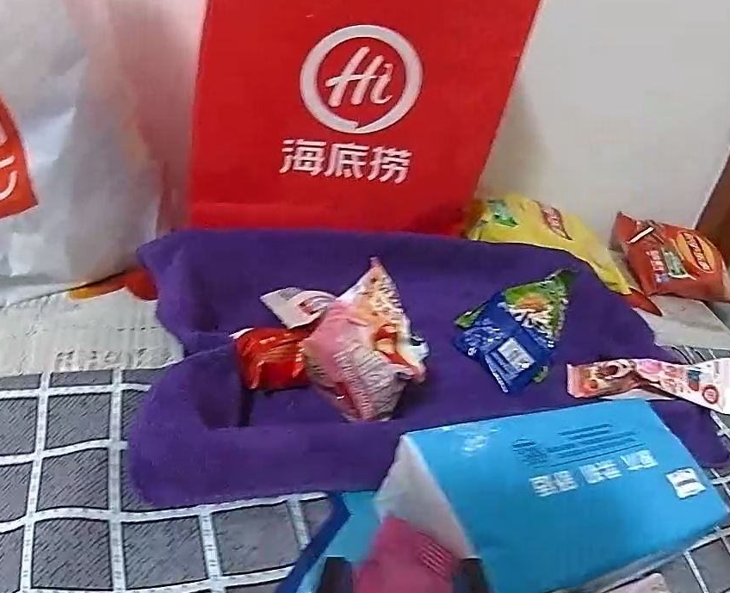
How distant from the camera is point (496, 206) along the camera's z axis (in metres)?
0.495

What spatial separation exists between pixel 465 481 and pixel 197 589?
0.388 ft

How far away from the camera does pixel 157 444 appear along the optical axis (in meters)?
0.210

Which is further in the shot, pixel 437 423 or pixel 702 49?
pixel 702 49

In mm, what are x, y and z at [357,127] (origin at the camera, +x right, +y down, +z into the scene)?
(-7, -127, 382)

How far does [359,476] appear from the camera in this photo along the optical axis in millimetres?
237

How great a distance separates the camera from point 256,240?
1.253 ft

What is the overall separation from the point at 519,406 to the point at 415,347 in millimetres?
94

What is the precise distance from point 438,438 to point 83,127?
0.278 m

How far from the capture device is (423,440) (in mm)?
207

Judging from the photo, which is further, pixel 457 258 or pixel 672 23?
pixel 672 23

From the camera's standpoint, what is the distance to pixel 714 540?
25.3 centimetres

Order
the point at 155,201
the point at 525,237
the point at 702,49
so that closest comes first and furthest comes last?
the point at 155,201 < the point at 525,237 < the point at 702,49

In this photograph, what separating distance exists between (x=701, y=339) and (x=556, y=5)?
1.257ft

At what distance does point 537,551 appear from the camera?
6.60 inches

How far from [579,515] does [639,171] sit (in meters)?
0.563

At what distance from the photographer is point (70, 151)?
28.9cm

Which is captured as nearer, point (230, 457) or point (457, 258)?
point (230, 457)

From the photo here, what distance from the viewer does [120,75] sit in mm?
319

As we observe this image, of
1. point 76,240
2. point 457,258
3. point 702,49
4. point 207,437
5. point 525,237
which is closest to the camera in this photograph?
point 207,437

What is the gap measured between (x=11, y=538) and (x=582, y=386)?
35.5cm

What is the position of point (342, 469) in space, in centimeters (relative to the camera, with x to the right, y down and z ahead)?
(-1.1, 7.8, 23.2)

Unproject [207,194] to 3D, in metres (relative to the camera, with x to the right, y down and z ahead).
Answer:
(-0.116, -0.081, 0.384)
